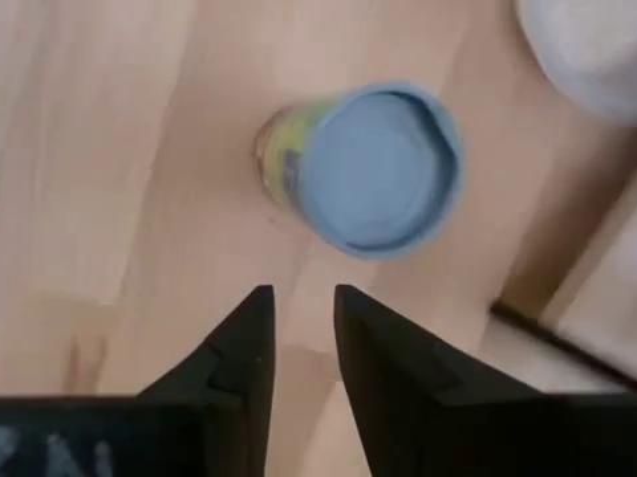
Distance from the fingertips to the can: 7.2 cm.
